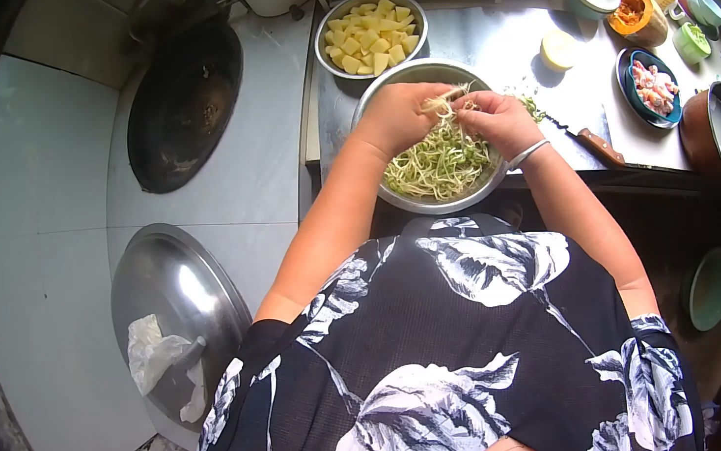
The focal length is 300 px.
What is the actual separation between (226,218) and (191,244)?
0.362 ft

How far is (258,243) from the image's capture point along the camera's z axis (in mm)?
588

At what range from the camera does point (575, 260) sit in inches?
8.43

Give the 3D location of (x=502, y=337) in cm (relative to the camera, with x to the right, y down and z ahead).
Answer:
(9.2, 7.4, 17.3)

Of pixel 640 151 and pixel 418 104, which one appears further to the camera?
pixel 640 151

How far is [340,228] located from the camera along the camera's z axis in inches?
11.84

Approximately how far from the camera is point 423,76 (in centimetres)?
43.4

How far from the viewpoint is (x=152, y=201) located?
0.655m

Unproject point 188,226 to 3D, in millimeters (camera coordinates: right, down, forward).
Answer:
(-399, 0, 616)

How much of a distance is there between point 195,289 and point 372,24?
0.661 m

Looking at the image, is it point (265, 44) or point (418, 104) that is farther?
point (265, 44)

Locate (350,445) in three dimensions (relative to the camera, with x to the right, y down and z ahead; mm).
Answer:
(-11, 121, 136)

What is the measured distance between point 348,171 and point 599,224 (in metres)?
0.280

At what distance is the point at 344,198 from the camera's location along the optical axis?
0.303m

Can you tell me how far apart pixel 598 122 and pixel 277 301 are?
631 mm

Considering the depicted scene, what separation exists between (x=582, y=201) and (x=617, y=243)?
63 mm

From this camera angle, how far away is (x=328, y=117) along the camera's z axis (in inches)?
22.75

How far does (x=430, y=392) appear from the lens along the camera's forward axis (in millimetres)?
155

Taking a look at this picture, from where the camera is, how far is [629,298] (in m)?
0.214

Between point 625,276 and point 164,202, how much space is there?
88.7 centimetres
